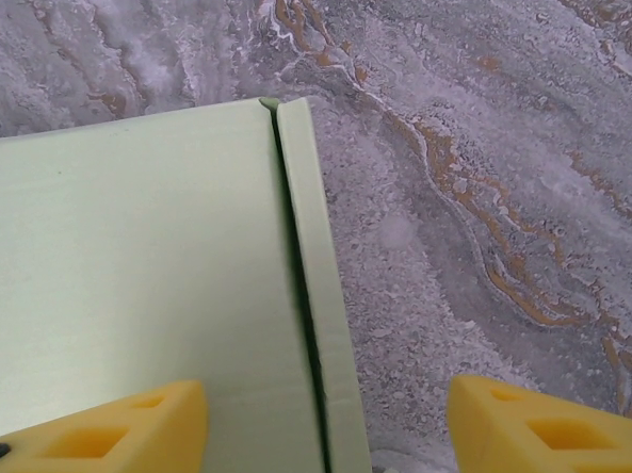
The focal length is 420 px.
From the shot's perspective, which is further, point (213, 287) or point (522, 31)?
point (522, 31)

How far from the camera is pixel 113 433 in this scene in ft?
0.235

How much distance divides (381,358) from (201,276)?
0.224 ft

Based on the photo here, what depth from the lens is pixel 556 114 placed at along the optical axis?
0.151 meters

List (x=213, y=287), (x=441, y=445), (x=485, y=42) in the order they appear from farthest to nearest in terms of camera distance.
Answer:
(x=485, y=42) → (x=441, y=445) → (x=213, y=287)

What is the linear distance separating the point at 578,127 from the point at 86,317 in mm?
169

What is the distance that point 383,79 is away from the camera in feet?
0.508

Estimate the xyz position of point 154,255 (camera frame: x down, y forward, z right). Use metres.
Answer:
(0.004, 0.100, -0.039)

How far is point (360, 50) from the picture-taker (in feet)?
0.516

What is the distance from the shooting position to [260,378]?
95 millimetres

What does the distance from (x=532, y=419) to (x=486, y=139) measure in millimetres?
107

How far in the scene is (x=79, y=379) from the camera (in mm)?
95

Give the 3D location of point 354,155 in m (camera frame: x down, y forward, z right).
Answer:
(-0.029, 0.149, 0.014)

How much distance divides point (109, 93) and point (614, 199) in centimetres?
18.8

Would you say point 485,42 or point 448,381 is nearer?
point 448,381

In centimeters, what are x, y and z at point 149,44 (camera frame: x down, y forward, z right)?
(-7.4, 15.9, -6.4)

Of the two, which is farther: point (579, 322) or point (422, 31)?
point (422, 31)

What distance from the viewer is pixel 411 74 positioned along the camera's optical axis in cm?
15.5

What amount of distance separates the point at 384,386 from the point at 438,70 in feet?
0.378

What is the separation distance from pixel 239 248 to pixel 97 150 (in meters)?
0.044

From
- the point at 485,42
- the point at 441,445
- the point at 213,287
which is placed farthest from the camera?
the point at 485,42

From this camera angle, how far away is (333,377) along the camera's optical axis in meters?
0.096

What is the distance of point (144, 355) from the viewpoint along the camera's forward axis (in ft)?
0.315
